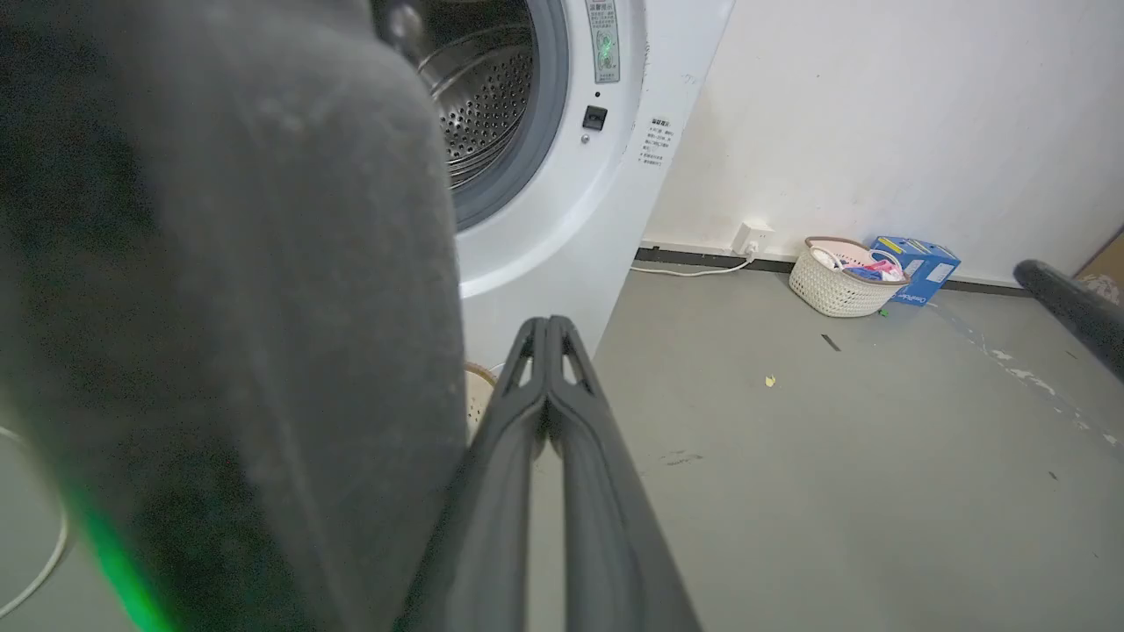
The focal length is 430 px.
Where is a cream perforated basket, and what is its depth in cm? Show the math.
Position in the image: (845, 295)
Opposite edges: (795, 262), (892, 296)
Apparent size = √((892 - 795)² + (296 - 262)²) = 103 px
Real size ≈ 28.6 cm
Depth = focal length × real size / apparent size = 430 × 28.6 / 103 = 119.4 cm
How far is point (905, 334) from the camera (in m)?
1.250
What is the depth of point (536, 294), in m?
0.545
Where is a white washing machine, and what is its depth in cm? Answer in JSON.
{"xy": [564, 77], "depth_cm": 40.6}
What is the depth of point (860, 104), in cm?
107.3
